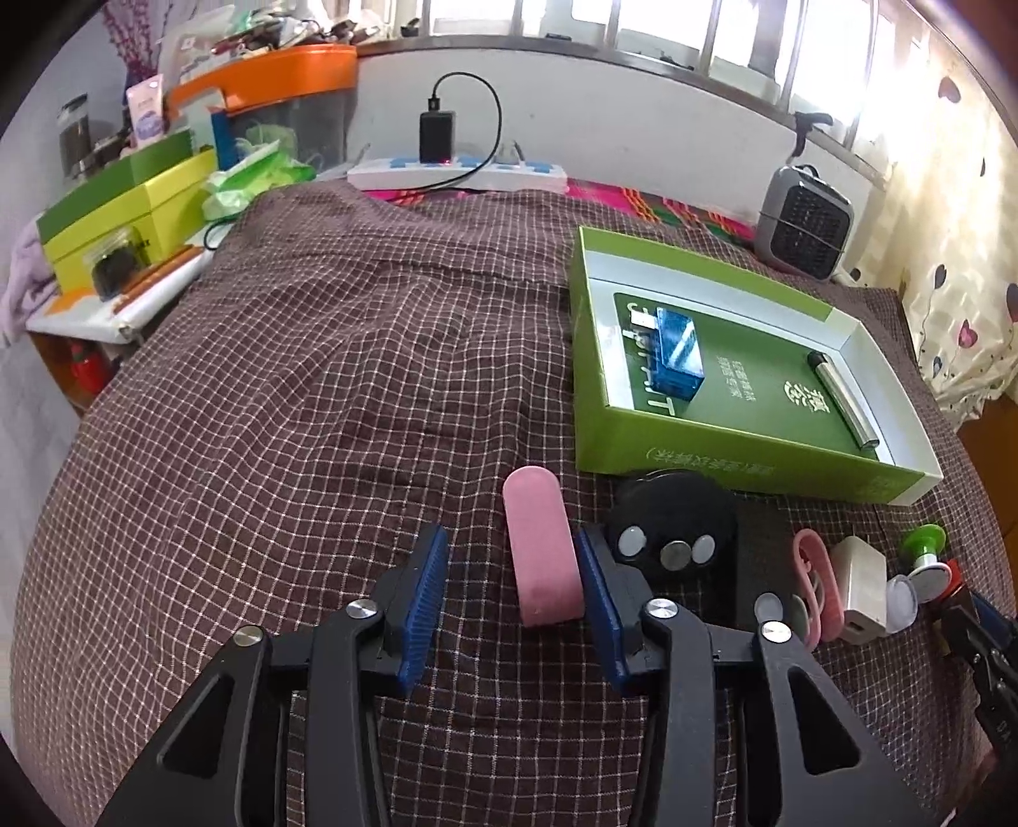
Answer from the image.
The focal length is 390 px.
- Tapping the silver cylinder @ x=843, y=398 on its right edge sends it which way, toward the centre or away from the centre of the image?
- Toward the centre.
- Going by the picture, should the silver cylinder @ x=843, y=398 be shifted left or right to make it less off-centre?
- Left.
